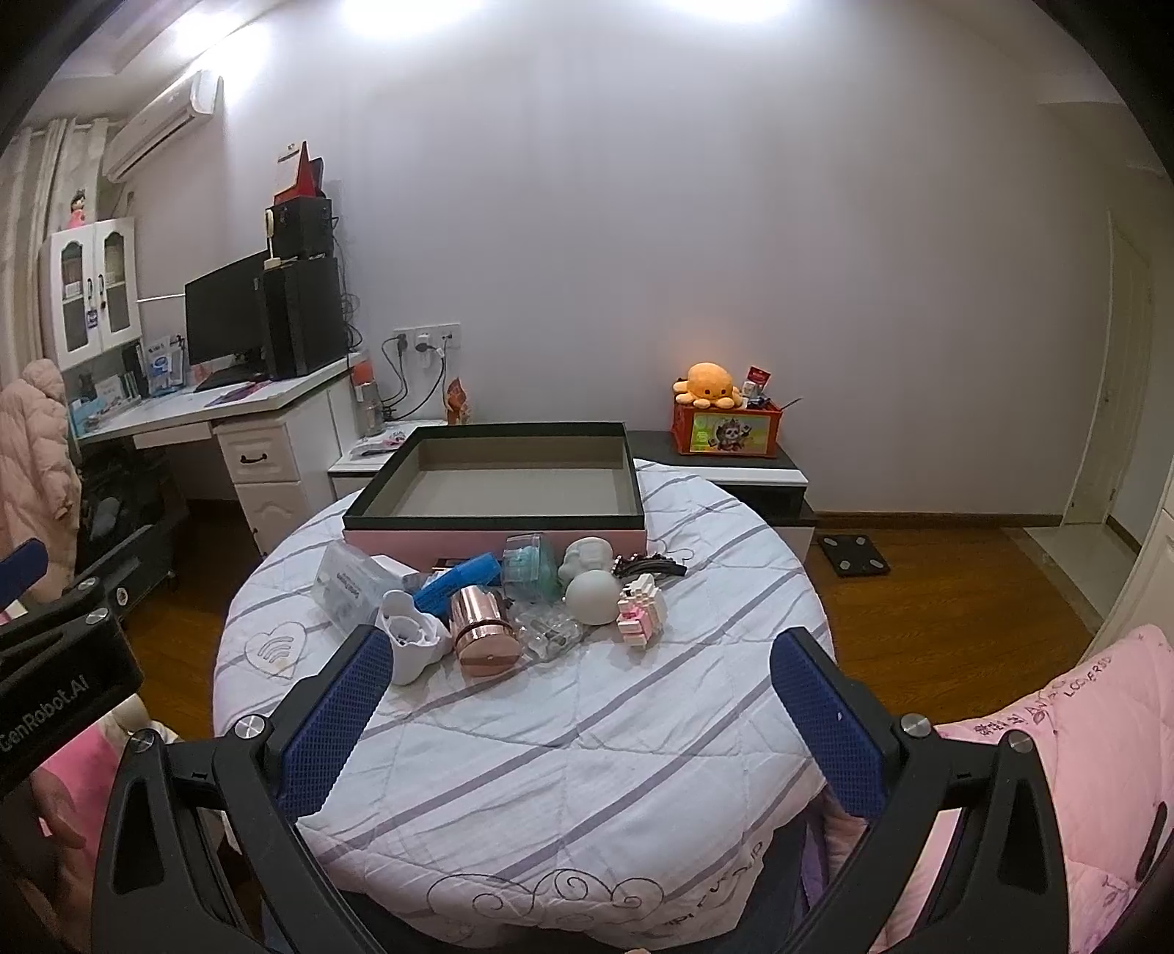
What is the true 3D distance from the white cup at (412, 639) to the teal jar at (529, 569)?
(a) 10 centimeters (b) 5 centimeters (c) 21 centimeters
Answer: a
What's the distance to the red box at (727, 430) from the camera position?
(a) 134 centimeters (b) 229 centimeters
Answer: a
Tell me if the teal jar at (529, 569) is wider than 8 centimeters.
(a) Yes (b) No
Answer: b
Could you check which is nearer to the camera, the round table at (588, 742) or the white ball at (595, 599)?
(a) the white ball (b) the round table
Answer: b
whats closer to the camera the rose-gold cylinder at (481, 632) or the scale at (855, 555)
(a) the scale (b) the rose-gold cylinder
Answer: b
